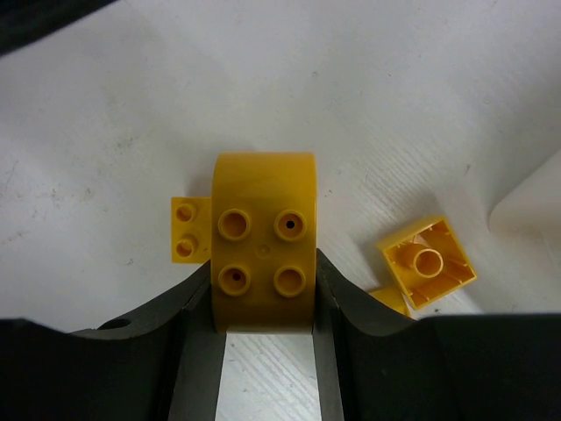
How far is the upturned yellow brick near <428, 261> to the rounded yellow brick near <263, 219>? Round it.
Answer: 0.09 metres.
Nearer to camera: the rounded yellow brick near <263, 219>, or the upturned yellow brick near <428, 261>?
Answer: The rounded yellow brick.
How big is the rounded yellow brick near <263, 219> along its longest side? Round it.
Answer: 0.06 metres.
Is the rounded yellow brick near <263, 219>'s width under 0.05 metres? Write 1 for yes and 0 for no.
Answer: 1
